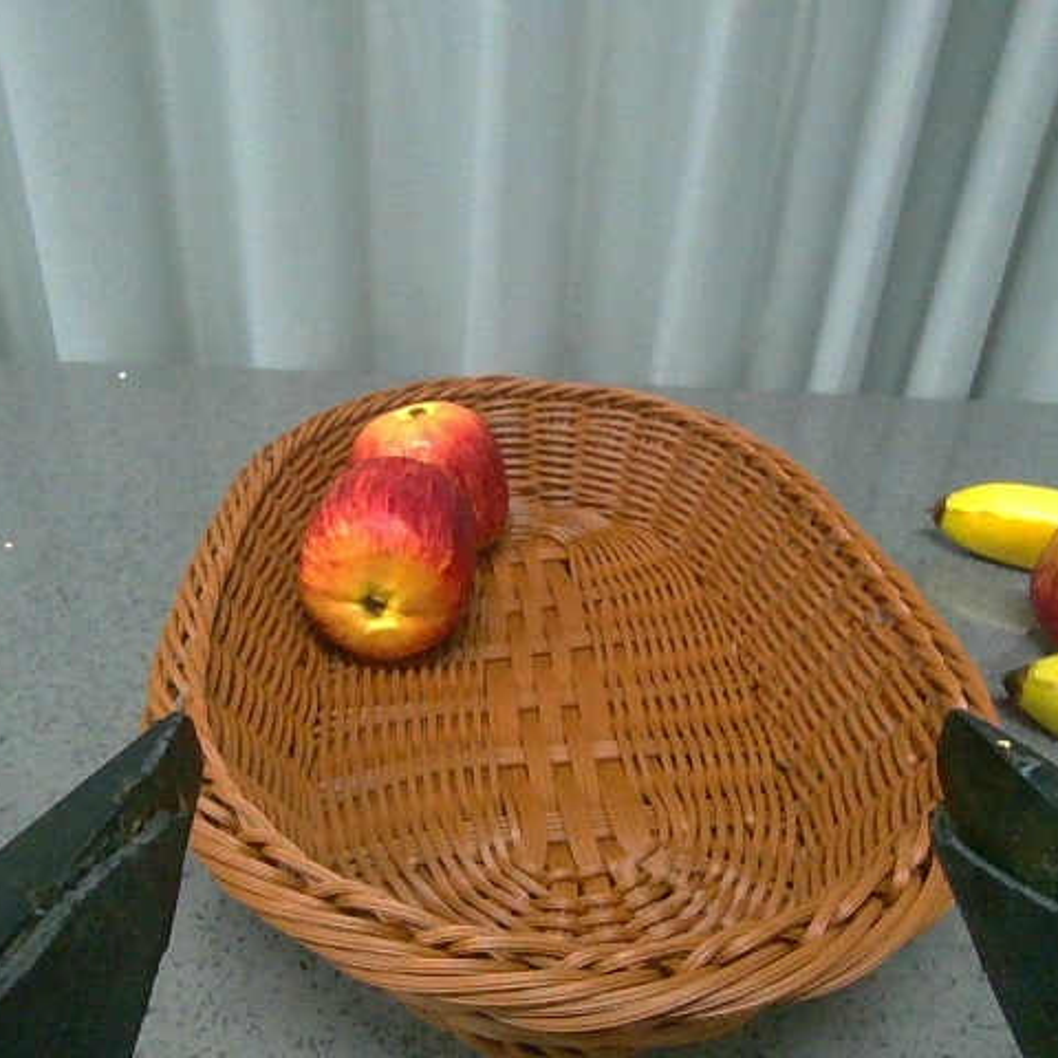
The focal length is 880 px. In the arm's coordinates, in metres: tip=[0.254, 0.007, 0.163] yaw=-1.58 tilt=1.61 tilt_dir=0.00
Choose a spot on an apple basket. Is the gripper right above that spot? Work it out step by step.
Apple basket: at (616, 825)
Where the gripper would land: below the picture
Error right in the picture ≈ 0.039 m
Error up in the picture ≈ 0.118 m
Picture right, in the arm's axes = (cos(yaw), sin(yaw)) = (cos(-1.58), sin(-1.58)) = (-0.009, -1.000)
Picture up, in the arm's axes = (-sin(yaw), cos(yaw)) = (1.000, -0.009)
Move = error right * picture right + error up * picture up = 0.039 * (-0.009, -1.000) + 0.118 * (1.000, -0.009) = (0.118, -0.040) m
Goal = tip + move = (0.254, 0.007) + (0.118, -0.040) = (0.372, -0.033) m
Distance to move = sqrt(0.118^2 + (-0.040)^2) = 0.125 m
Lined up (within 0.02 m)? 0.125 >= 0.02, so no
